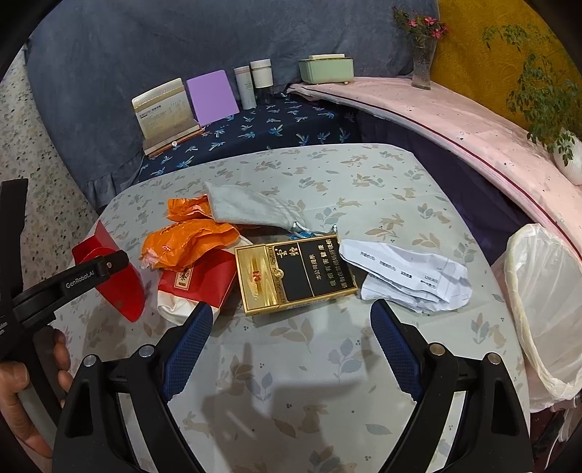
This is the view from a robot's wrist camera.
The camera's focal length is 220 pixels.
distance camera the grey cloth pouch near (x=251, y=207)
19.7 centimetres.
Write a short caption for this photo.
Assorted packs on a leaf-patterned tabletop
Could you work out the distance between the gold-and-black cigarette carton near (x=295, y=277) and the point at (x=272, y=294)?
2.4 centimetres.
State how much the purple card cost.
I can't tell the purple card's price from the photo.
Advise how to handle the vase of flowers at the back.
Grip it gently and keep it upright.
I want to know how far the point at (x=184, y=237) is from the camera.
15.9 centimetres.
